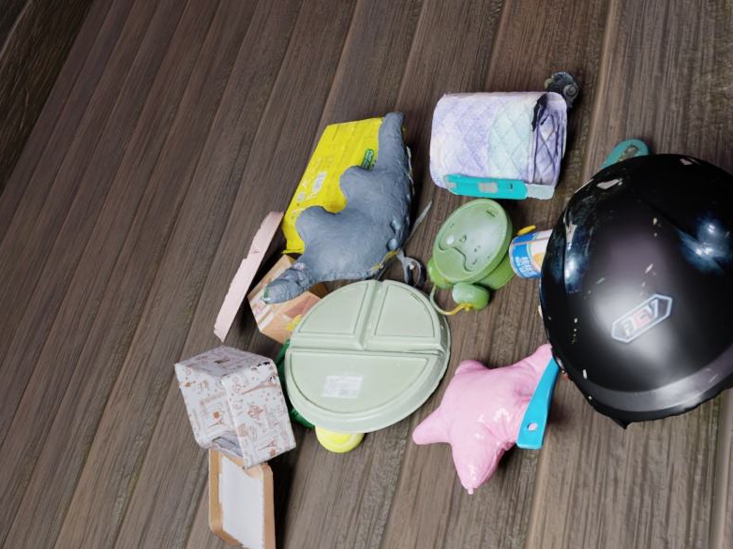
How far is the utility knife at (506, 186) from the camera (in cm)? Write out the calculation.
Edge pixels: (446, 184), (553, 193)
True size across the view ≈ 13.6 cm
Size in the image = √((553 - 446)² + (193 - 184)²) = 107 px
Focal length ≈ 860 px
Distance from the camera = focal length · true size / size in the image = 860 · 13.6 / 107 = 109.3 cm
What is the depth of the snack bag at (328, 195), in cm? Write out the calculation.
Edge pixels: (363, 119), (295, 254)
True size across the view ≈ 23.5 cm
Size in the image = √((363 - 295)² + (254 - 119)²) = 151 px
Distance from the camera = focal length · true size / size in the image = 860 · 23.5 / 151 = 133.8 cm
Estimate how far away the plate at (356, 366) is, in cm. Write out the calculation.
Edge pixels: (283, 355), (450, 354)
True size across the view ≈ 21.7 cm
Size in the image = √((450 - 283)² + (355 - 354)²) = 167 px
Distance from the camera = focal length · true size / size in the image = 860 · 21.7 / 167 = 111.7 cm
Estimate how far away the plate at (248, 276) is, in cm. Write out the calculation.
Edge pixels: (275, 211), (216, 336)
True size across the view ≈ 22.1 cm
Size in the image = √((275 - 216)² + (336 - 211)²) = 138 px
Distance from the camera = focal length · true size / size in the image = 860 · 22.1 / 138 = 137.7 cm
